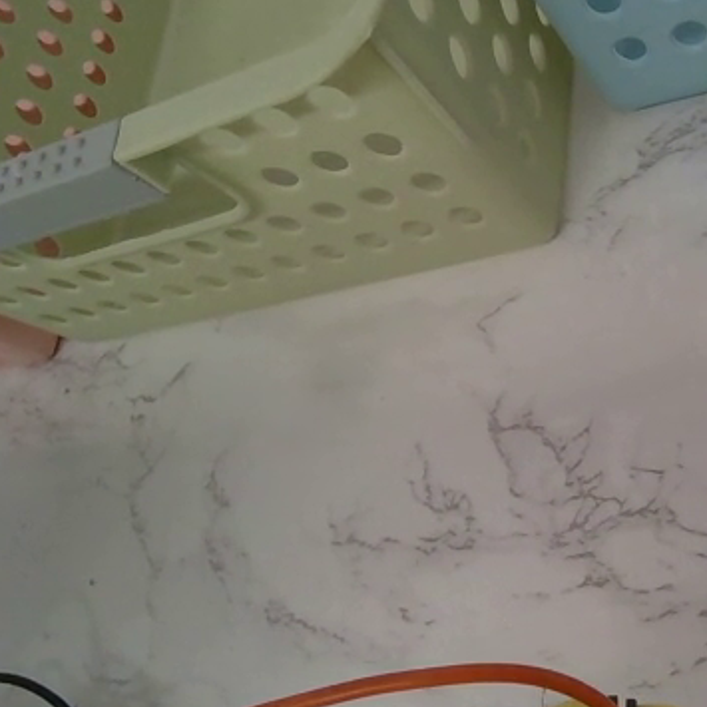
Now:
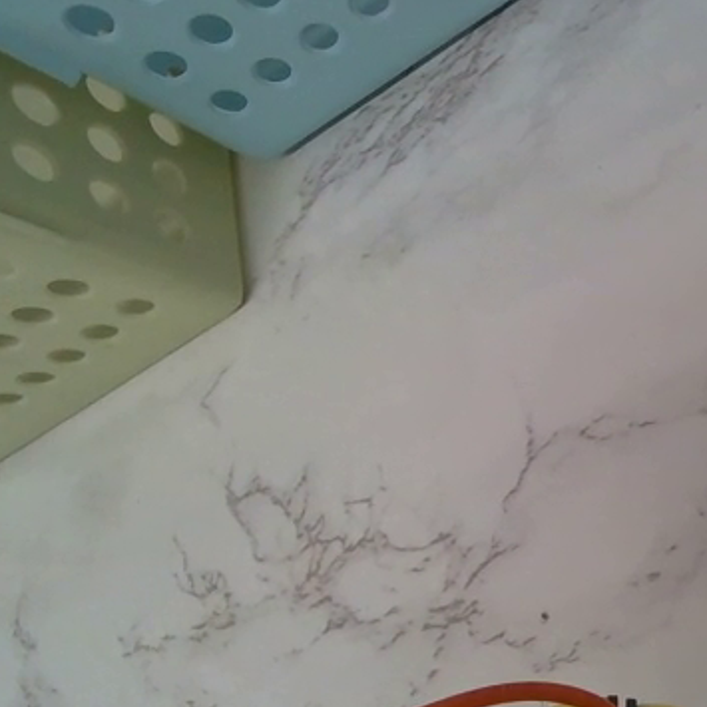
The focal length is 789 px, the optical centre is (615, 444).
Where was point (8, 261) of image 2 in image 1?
[407, 145]
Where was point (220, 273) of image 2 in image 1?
[543, 205]
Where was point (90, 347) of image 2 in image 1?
[397, 239]
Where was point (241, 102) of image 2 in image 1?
[640, 53]
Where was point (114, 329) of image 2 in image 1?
[430, 229]
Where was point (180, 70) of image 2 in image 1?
[609, 9]
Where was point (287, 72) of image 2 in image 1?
[700, 39]
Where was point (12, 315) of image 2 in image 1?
[361, 192]
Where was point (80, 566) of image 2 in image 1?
[298, 442]
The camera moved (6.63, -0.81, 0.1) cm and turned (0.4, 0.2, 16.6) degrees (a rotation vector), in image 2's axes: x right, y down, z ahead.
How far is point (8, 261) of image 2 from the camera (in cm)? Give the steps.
Same point in image 1: (407, 145)
Lens distortion: too large to triangulate
Depth: about 16.2 cm
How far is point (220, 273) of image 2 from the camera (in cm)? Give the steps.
Same point in image 1: (543, 205)
Lens distortion: small
Corrected for the turn = (543, 205) rotated by (-0.4, -0.2, -16.6) degrees = (476, 242)
Disparity in x = 476 - 220 = 256 px
Pixels from centre = 476 - 615 = -139 px
Depth = (focal length * move right - pixels from centre * move ahead) / disparity = (789 * 6.63 - (-139) * 0.1) / 256 = (5231.07 - (-13.9)) / 256 = 5244.97 / 256 = 20.5 cm
